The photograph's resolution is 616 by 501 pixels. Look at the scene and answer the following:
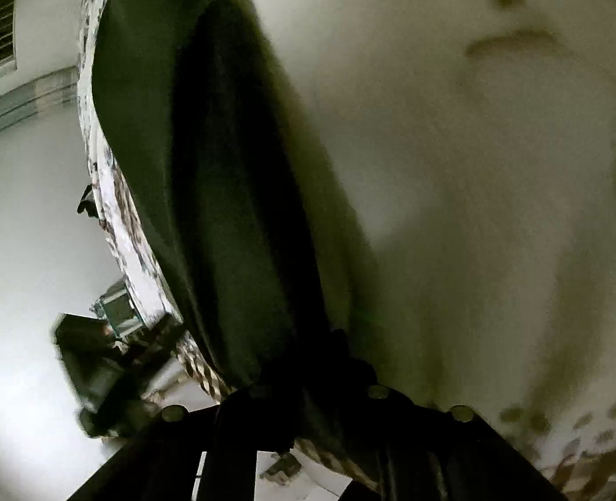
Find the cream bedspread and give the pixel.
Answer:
[476,188]

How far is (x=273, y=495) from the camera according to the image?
5.984 feet

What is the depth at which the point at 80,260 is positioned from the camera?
1.558 m

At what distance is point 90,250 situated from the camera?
163.3 cm

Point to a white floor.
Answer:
[17, 241]

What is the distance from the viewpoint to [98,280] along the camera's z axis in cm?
163.4

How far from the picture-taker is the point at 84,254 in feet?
5.219
